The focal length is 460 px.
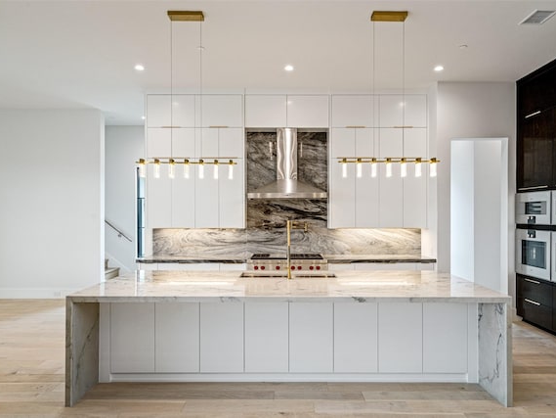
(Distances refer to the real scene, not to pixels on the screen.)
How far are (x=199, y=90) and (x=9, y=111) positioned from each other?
3.37 metres

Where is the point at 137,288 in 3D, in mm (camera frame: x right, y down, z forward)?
(-1013, 570, 3356)

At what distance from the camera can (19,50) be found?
4.56 meters

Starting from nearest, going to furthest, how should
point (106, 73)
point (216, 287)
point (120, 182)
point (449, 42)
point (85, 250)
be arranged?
point (216, 287) → point (449, 42) → point (106, 73) → point (85, 250) → point (120, 182)

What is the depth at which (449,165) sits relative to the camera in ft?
18.3

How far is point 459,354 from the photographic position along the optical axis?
3524mm

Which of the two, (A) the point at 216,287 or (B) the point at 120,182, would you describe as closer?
(A) the point at 216,287

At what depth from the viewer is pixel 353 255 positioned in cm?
618

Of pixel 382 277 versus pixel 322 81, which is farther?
pixel 322 81

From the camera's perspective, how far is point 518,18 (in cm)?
367

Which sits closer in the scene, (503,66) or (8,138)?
(503,66)

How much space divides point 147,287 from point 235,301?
2.55ft

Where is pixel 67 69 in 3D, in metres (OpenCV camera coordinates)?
(-2.30, -1.53, 5.12)

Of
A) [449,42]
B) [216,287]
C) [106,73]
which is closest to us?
[216,287]

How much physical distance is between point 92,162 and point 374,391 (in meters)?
5.59

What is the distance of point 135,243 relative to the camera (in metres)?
8.59

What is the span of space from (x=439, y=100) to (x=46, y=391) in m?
5.03

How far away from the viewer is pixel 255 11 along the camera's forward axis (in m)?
3.58

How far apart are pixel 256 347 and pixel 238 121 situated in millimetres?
3256

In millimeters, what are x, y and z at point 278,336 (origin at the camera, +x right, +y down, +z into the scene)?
(8, 979, 3563)

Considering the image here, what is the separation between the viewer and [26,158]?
7229 millimetres

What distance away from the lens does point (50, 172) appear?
723 centimetres

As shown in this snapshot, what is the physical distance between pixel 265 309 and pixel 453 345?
1473mm
